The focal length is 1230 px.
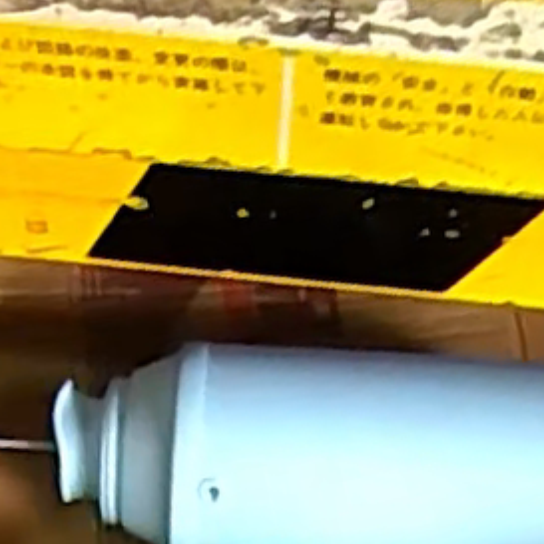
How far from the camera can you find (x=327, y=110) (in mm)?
328

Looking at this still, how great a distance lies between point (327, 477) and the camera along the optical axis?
0.733 m

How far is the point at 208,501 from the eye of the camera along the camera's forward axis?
2.458ft

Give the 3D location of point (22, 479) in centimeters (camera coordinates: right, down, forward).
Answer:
(-16.5, 13.7, 80.7)

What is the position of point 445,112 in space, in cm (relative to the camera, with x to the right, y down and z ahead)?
(4.5, -4.1, 32.6)

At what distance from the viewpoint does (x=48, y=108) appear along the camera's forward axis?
33.5cm

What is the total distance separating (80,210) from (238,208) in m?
0.047

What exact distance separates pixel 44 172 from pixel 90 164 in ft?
0.047

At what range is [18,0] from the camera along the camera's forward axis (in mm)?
307

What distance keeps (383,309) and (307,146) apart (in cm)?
57.5

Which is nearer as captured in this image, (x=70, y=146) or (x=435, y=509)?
(x=70, y=146)

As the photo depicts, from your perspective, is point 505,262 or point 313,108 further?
point 505,262

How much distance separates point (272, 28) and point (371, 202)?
6.7cm

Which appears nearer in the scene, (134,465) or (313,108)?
(313,108)

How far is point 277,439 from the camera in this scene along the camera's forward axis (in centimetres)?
72.7

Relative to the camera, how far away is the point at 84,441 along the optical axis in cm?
78.9

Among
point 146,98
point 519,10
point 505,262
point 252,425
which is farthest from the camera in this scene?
point 252,425

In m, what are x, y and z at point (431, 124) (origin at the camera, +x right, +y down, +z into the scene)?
(0.042, -0.039, 0.330)

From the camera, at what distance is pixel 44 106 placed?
334 mm

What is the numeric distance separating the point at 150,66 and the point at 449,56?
0.249 ft

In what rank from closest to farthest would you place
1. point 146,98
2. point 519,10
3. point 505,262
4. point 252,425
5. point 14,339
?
point 519,10 < point 146,98 < point 505,262 < point 252,425 < point 14,339

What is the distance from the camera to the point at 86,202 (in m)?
0.364

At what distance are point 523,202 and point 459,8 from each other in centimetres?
7.1
